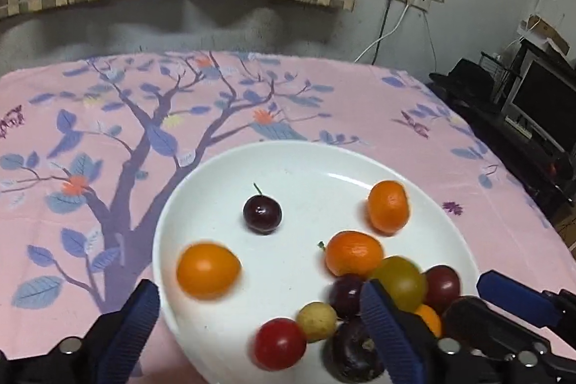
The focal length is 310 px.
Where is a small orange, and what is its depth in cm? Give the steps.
Pixel: (352, 251)
Edges: (353, 273), (355, 231)
Apparent span = √((355 − 353)² + (273 − 231)²) = 42 px
Actual span ≈ 2.9 cm
Distance = focal length × actual span ÷ apparent span = 310 × 2.9 ÷ 42 = 21.4 cm
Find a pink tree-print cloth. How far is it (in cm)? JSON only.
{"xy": [22, 228], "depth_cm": 20.2}
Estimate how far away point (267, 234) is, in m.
0.241
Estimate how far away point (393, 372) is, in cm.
7.8
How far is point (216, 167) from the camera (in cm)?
24.9
